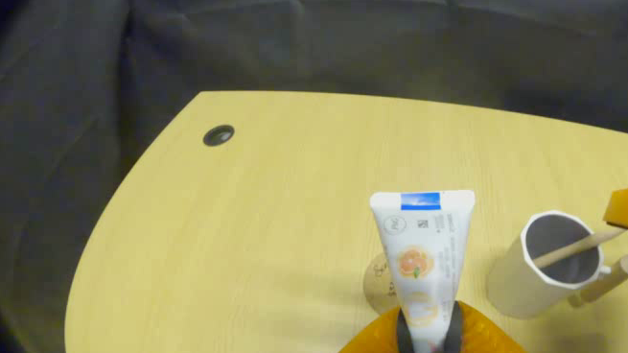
Looking through the camera, point column 410, row 275 is about eleven centimetres away.
Looking through the camera, the toothpaste tube seen at column 421, row 262 is about ten centimetres away.
Looking through the camera, point column 424, row 277 is about ten centimetres away.
Looking through the camera, the desktop seen at column 265, row 214 is about forty-two centimetres away.
Looking through the camera, point column 384, row 164 is about forty-seven centimetres away.
Looking through the camera, point column 306, row 294 is about thirty-three centimetres away.
